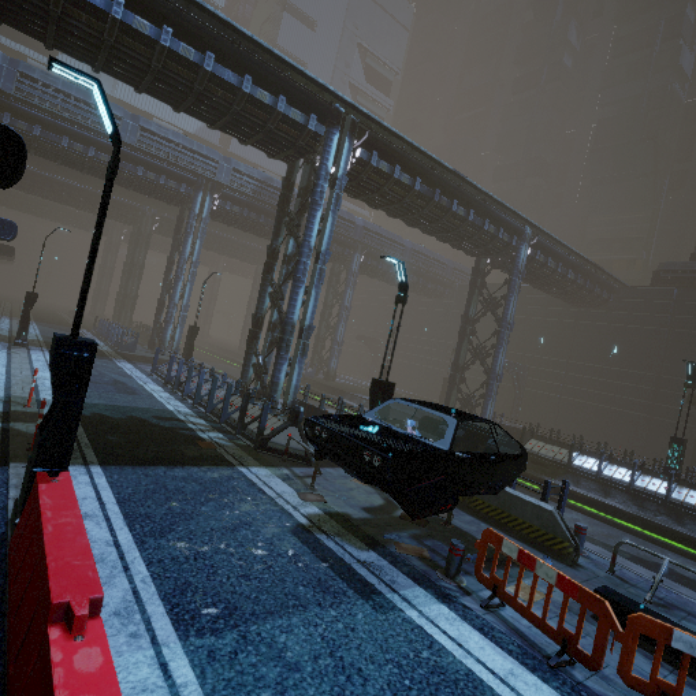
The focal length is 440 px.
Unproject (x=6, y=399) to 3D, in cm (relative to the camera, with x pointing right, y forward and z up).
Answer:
(-868, 1068, -131)

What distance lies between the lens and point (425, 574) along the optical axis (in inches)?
270

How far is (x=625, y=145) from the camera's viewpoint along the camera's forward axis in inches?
1801

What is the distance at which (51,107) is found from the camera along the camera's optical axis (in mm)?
22196

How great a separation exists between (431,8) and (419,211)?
72.9 metres

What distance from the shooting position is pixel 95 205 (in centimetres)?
3732

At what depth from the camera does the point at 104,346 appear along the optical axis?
85.4ft

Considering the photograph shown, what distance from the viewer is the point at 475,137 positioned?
2595 inches

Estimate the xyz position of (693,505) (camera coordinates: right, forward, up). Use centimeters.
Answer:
(1258, 1683, -571)

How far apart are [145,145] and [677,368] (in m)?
36.7

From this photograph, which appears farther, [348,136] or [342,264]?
[342,264]

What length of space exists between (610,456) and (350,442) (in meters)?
17.2

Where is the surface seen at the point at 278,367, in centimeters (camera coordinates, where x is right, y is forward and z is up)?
(-267, 1645, -70)

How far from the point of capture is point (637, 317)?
1263 inches

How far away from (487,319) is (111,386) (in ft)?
111

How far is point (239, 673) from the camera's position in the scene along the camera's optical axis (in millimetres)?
4047

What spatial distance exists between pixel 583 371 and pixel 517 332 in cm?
644

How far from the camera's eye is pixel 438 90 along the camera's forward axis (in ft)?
241

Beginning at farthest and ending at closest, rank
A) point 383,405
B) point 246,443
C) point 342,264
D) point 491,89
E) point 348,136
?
1. point 491,89
2. point 342,264
3. point 348,136
4. point 246,443
5. point 383,405

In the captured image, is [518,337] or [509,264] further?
[518,337]

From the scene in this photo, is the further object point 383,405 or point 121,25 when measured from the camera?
point 121,25

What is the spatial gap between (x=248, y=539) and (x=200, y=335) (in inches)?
2340

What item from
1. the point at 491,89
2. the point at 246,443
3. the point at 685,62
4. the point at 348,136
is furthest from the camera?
the point at 491,89
